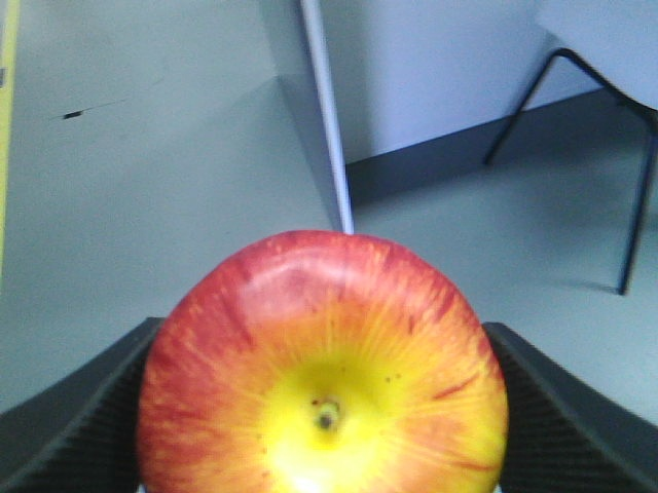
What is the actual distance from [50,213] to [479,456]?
1.71 meters

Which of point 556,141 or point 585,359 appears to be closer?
point 585,359

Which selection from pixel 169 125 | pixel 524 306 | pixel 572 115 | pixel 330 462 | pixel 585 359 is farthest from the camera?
pixel 169 125

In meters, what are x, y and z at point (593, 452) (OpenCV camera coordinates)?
(0.039, 0.033, 0.075)

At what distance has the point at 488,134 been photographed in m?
1.55

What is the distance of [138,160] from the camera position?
1634mm

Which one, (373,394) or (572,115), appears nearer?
(373,394)

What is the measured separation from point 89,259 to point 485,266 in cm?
109.9

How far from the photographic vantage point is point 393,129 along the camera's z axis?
1.49 meters

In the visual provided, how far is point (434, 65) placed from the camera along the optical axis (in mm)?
1300

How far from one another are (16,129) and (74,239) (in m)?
0.58

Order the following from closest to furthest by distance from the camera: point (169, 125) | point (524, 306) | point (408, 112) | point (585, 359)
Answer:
point (585, 359) → point (524, 306) → point (408, 112) → point (169, 125)

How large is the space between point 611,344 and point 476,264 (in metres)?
0.35

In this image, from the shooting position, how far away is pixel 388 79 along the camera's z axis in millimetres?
1303

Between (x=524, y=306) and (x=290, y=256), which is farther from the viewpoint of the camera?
(x=524, y=306)

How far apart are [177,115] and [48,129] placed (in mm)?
453

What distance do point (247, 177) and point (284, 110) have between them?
0.919 feet

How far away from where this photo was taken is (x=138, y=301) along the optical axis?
4.508 ft

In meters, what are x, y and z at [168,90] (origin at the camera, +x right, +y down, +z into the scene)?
(-0.559, -0.488, 1.789)

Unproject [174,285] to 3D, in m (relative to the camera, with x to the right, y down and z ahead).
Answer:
(-0.418, 0.151, 1.387)

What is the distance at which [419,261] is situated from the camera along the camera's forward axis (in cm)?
11.0

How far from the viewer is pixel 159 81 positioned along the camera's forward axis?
1817 mm

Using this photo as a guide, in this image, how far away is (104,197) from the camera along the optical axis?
1570 mm
